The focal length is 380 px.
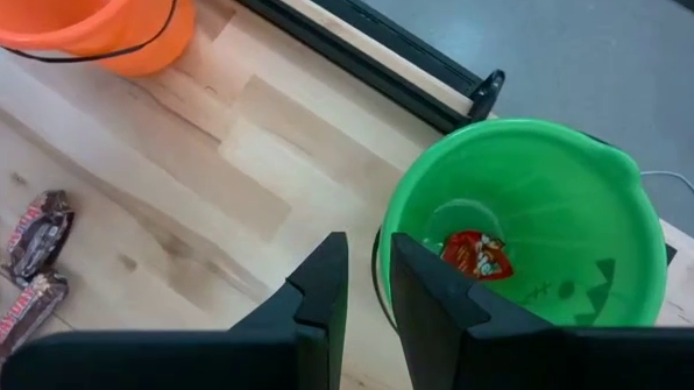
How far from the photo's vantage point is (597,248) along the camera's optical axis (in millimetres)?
264

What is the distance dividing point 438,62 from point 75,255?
41.1cm

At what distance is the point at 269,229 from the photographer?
1.202 ft

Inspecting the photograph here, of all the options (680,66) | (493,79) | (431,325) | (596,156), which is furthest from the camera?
(680,66)

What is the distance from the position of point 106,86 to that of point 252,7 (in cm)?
17.1

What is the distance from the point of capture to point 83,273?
366 millimetres

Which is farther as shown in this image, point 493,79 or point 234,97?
point 234,97

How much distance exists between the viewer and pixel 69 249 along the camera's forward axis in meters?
0.369

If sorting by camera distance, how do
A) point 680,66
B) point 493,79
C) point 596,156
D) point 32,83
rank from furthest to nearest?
point 680,66
point 32,83
point 493,79
point 596,156

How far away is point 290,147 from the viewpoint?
373mm

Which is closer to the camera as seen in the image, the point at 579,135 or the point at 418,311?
the point at 418,311

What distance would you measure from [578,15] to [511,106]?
1.269 ft

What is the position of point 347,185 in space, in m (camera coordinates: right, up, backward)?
(0.000, 0.009, -0.368)

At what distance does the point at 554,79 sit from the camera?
123.2 cm

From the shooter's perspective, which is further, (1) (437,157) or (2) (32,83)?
(2) (32,83)

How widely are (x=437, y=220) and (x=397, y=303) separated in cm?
26.4

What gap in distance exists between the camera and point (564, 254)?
29.5 centimetres

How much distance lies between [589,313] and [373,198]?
192 millimetres

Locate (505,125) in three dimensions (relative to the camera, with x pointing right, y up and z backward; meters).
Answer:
(0.097, 0.043, -0.233)

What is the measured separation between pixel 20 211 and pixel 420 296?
453 mm

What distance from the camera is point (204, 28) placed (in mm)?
385

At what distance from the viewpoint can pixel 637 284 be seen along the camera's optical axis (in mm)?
231

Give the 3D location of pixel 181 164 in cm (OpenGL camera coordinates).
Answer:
(-16.6, 3.0, -37.4)
